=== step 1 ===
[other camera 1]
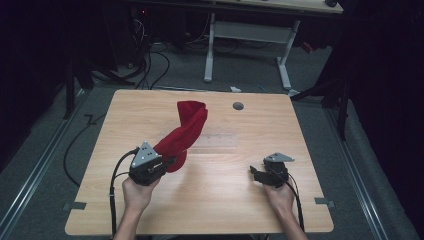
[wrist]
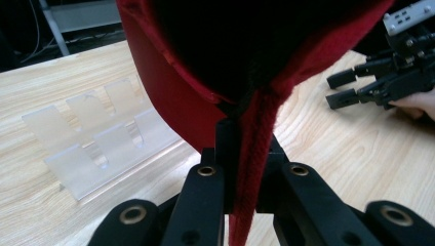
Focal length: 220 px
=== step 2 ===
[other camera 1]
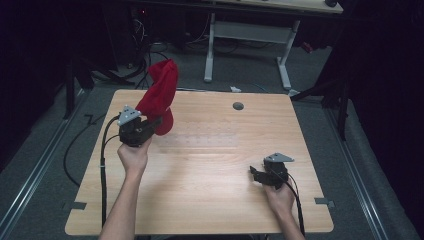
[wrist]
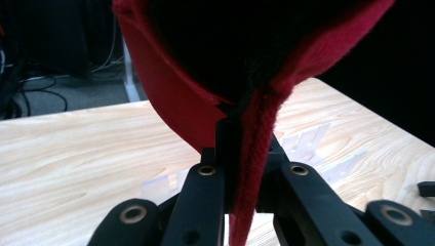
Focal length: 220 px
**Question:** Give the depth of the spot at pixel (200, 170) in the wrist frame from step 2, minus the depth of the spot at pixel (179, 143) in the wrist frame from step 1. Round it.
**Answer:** -29 cm.

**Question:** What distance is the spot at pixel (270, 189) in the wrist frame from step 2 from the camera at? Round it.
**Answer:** ~8 cm.

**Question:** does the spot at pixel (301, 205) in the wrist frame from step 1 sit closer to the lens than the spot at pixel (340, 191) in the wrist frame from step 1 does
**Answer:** Yes.

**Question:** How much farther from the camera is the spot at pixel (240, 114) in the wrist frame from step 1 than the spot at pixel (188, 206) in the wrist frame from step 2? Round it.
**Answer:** 2 cm.

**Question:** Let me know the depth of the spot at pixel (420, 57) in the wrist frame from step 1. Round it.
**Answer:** ~32 cm.

